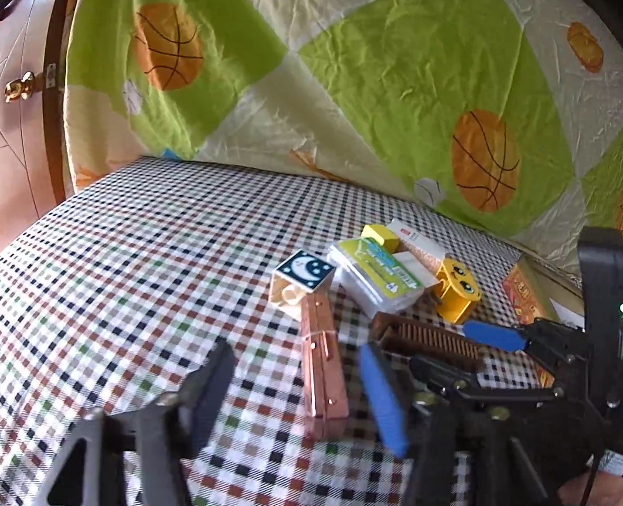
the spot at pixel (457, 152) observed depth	13.2 inches
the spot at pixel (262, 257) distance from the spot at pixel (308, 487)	7.2 inches
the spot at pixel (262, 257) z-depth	9.2 inches
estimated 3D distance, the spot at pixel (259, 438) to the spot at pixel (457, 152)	16.2 inches
